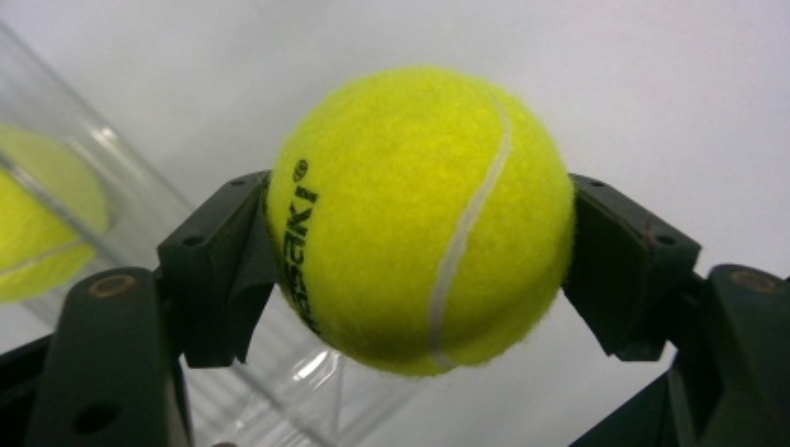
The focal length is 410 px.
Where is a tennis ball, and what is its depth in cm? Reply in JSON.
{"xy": [45, 252], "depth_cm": 14.8}
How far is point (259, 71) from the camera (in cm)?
18.5
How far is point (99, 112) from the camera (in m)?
0.184
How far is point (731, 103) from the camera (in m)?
0.201
